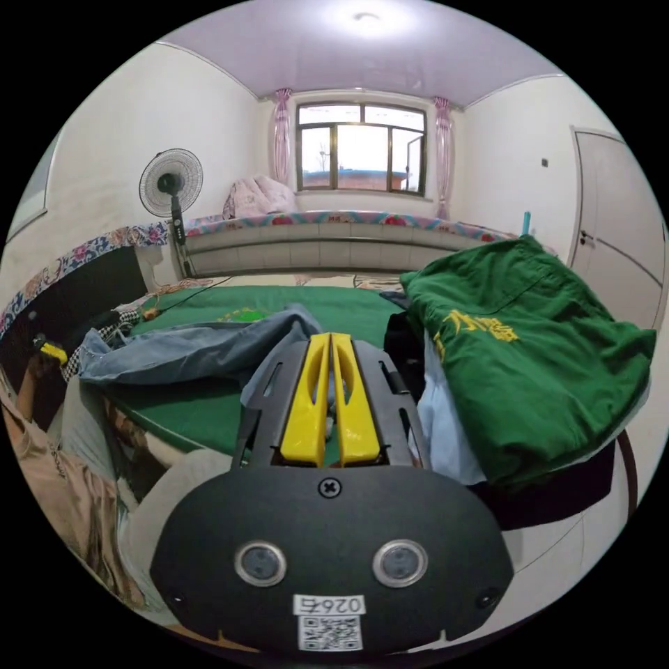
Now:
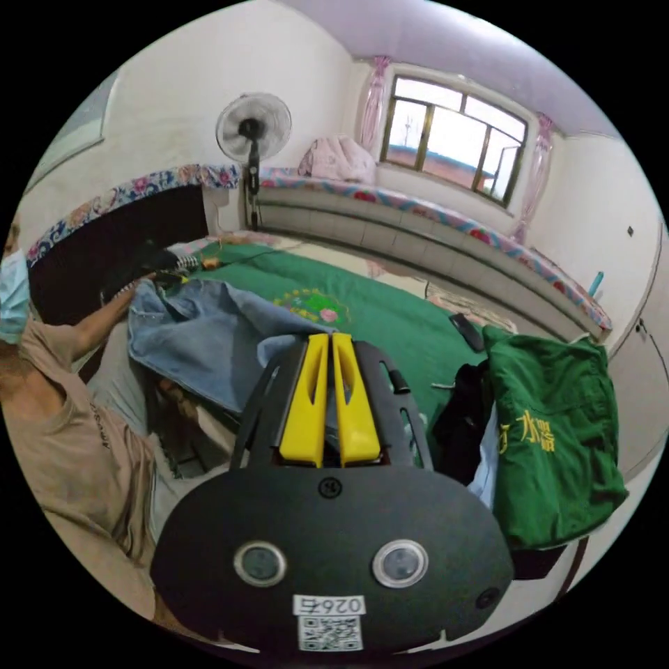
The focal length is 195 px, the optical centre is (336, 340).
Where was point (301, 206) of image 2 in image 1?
[228, 246]
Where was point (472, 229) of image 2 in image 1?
[386, 218]
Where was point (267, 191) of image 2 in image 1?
[195, 239]
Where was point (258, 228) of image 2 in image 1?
[193, 275]
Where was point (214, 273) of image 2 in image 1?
[154, 321]
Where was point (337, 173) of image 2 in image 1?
[259, 210]
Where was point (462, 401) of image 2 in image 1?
[395, 345]
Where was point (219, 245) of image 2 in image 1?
[157, 297]
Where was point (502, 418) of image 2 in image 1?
[432, 332]
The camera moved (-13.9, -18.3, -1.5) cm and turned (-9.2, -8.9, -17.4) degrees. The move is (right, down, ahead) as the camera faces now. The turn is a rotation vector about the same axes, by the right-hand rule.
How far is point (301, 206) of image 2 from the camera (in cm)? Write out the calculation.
In image 1: (228, 246)
Lens distortion: too large to triangulate
Depth ≈ 174.8 cm
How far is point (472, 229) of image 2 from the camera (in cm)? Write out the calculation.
In image 1: (386, 218)
Lens distortion: too large to triangulate
Depth ≈ 133.3 cm
